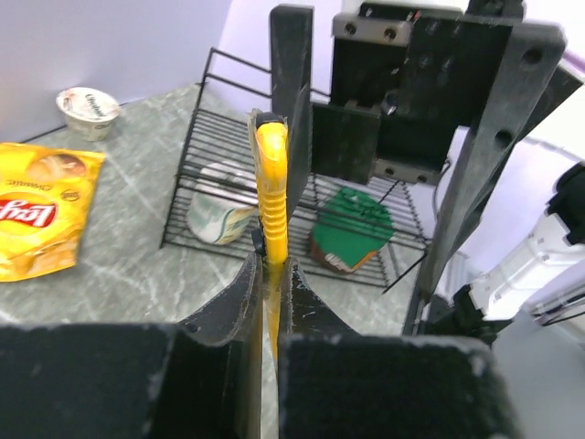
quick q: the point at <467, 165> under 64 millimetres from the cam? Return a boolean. False
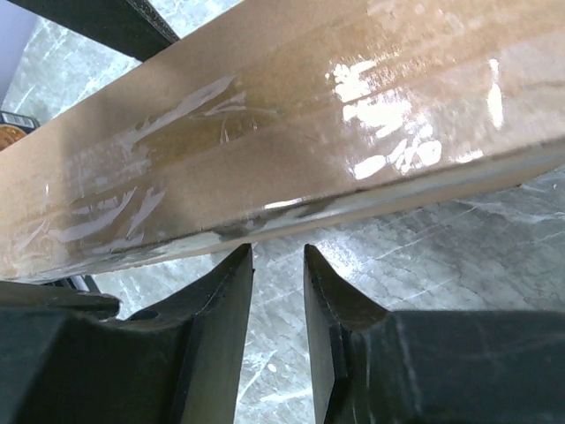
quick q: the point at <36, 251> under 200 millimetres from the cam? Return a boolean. True
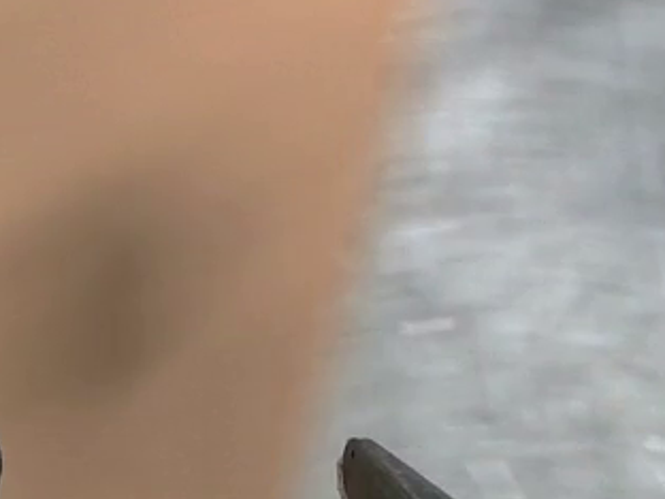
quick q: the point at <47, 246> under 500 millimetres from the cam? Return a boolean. True
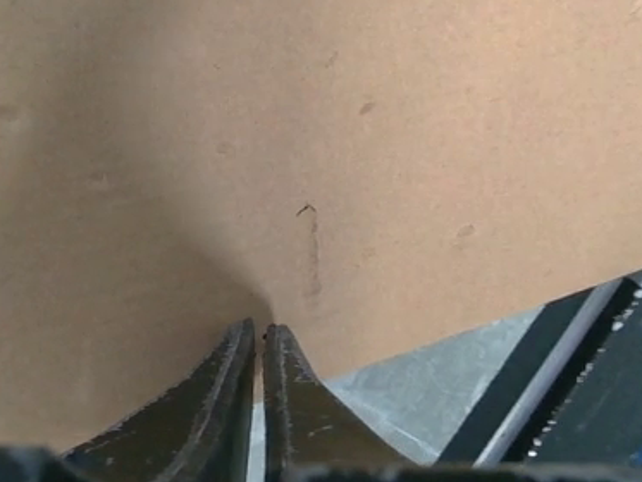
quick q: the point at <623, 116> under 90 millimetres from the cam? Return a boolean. False
